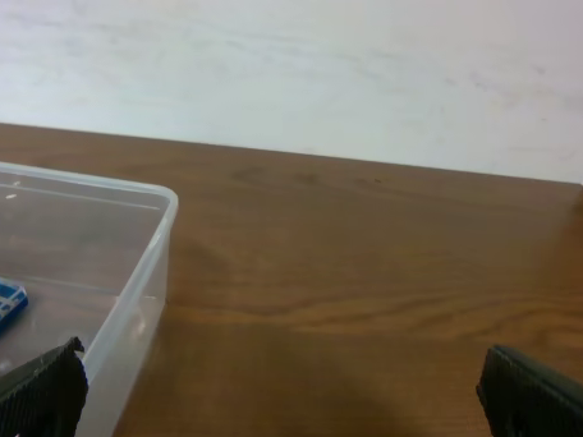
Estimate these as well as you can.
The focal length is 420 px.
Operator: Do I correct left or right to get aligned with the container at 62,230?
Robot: Left.
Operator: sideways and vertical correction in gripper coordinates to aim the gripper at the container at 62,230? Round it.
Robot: Left 16 centimetres; down 6 centimetres.
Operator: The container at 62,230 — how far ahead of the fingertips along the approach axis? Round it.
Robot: 20 centimetres.
